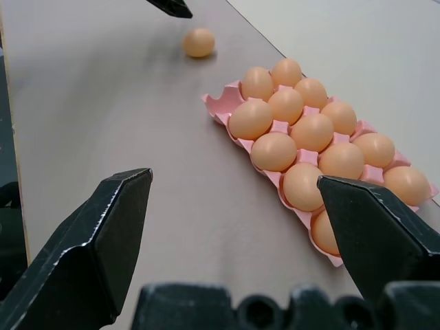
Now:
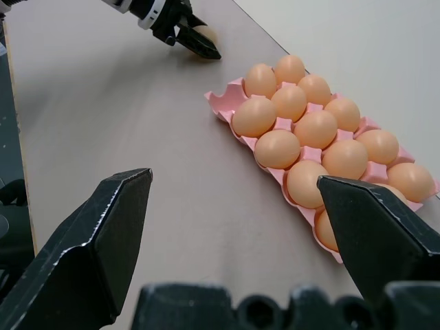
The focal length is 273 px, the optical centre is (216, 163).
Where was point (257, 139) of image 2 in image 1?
[253, 142]
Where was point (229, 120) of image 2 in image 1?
[225, 123]
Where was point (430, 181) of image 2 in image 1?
[426, 184]
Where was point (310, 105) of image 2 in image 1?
[306, 108]
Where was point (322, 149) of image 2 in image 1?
[319, 152]
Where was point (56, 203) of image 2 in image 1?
[50, 205]
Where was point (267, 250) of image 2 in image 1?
[263, 253]
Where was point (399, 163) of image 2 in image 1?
[395, 166]
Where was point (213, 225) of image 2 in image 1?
[209, 228]
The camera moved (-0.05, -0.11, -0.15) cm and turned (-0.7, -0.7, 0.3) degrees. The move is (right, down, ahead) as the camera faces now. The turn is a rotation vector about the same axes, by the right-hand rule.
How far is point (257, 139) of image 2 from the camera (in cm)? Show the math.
Match in image 1: (253, 142)
Lens distortion: small
Without the rotation = (253, 142) rotated by (0.7, 0.7, -0.3) degrees = (256, 138)
Parallax in x = 256 - 257 = -1 px, too small to triangulate
Depth by eye: about 27.9 cm
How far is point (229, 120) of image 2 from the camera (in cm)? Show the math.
Match in image 1: (225, 123)
Lens distortion: small
Without the rotation = (225, 123) rotated by (0.7, 0.7, -0.3) degrees = (228, 120)
Parallax in x = 228 - 229 = -1 px, too small to triangulate
Depth by eye: about 31.0 cm
